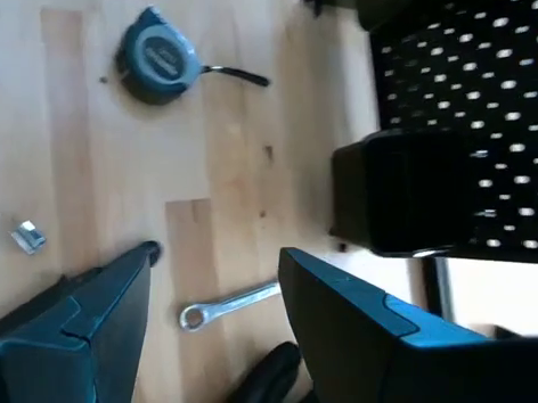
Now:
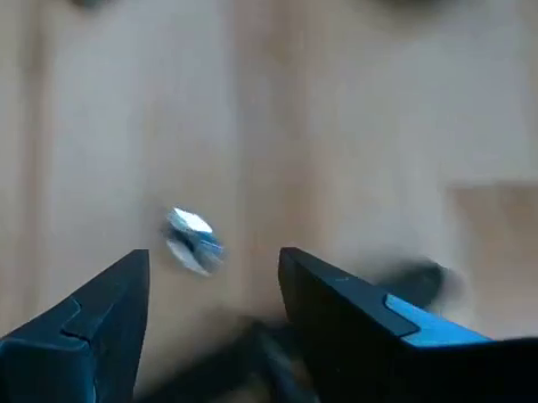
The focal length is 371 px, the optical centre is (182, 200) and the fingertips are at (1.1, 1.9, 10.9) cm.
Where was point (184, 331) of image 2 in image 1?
[24, 285]
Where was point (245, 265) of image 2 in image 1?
[58, 247]
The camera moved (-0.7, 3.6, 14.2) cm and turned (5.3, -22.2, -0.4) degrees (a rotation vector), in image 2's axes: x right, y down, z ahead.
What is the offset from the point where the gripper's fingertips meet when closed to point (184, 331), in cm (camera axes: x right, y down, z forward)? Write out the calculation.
In image 1: (24, 285)
Lens distortion: small
Corrected for the turn = (24, 285) rotated by (-5.3, 22.2, 0.4) degrees = (174, 313)
Shift in y = 313 - 331 = -18 px
Pixels from centre = 313 - 200 = 113 px
Depth = (focal length * move down - pixels from centre * move ahead) / shift = (371 * 3.6 - 113 * 14.2) / (-18) = (1335.6 - 1604.6) / (-18) = -269 / (-18) = 14.9 cm
Right of the camera = (x - centre x) * depth / focal length = (184 - 182) * 14.9 / 371 = 0.1 cm
Down from the camera = (y - centre y) * depth / focal length = (331 - 200) * 14.9 / 371 = 5.3 cm
From the fingertips = (right, down, depth) - fingertips = (0.1, 5.3, 14.9) - (1.1, 1.9, 10.9) = (-1.0, 3.4, 4.0) cm
If I closed now, would that point be between the fingertips? no
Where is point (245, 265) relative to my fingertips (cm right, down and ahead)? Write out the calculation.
In image 1: (58, 247)
Lens distortion: small
Corrected for the turn = (58, 247) rotated by (-5.3, 22.2, 0.4) degrees = (205, 279)
Shift in x = 205 - 245 = -40 px
Pixels from centre = 205 - 182 = 23 px
Depth = (focal length * move right - pixels from centre * move ahead) / shift = (371 * (-0.7) - 23 * 14.2) / (-40) = (-259.7 - 326.6) / (-40) = -586.3 / (-40) = 14.7 cm
Right of the camera = (x - centre x) * depth / focal length = (245 - 182) * 14.7 / 371 = 2.5 cm
Down from the camera = (y - centre y) * depth / focal length = (265 - 200) * 14.7 / 371 = 2.6 cm
From the fingertips = (right, down, depth) - fingertips = (2.5, 2.6, 14.7) - (1.1, 1.9, 10.9) = (1.4, 0.7, 3.8) cm
If I closed now, would that point be between the fingertips? no
